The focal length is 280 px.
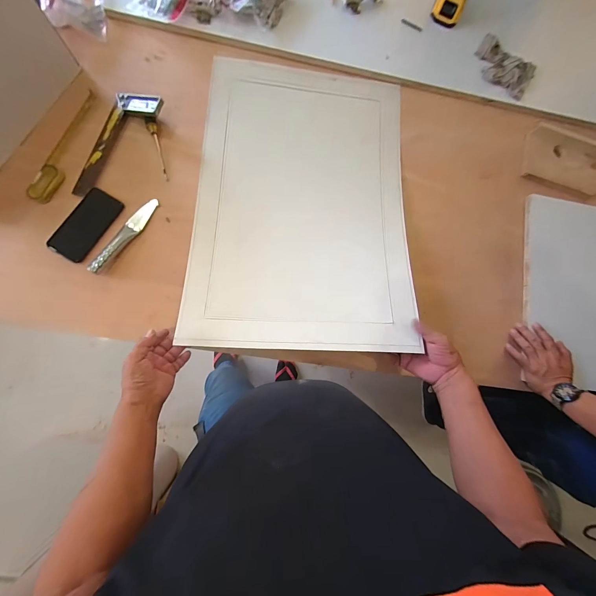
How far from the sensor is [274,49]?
713mm

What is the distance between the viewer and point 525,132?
756 millimetres

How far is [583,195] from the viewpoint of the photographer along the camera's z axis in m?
0.75

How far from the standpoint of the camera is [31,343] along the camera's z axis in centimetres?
120.1

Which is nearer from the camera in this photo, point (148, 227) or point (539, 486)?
point (148, 227)

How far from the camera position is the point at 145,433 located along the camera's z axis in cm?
43.0

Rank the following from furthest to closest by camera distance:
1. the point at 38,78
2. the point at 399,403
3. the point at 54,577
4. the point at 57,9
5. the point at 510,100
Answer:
the point at 399,403
the point at 510,100
the point at 57,9
the point at 38,78
the point at 54,577

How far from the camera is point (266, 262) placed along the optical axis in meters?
0.64

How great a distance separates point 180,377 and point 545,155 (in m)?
1.55

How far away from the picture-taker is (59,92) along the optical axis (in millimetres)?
606

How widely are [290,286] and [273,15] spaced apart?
0.68m

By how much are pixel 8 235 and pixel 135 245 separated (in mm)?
244

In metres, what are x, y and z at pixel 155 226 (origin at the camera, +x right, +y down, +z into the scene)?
(-0.313, -0.158, 0.612)

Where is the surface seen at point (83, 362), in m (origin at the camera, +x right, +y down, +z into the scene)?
(-0.971, 0.290, 1.255)

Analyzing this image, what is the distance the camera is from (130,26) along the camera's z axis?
0.68 metres

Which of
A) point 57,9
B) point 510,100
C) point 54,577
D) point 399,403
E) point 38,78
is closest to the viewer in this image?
point 54,577

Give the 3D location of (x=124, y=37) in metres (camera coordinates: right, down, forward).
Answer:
(-0.419, -0.629, 0.672)

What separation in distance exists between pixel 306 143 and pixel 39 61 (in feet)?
1.82

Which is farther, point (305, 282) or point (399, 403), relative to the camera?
point (399, 403)

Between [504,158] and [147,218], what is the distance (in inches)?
36.70

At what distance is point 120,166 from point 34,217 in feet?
0.66

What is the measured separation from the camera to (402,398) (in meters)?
1.26

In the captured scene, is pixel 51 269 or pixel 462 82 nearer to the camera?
pixel 51 269
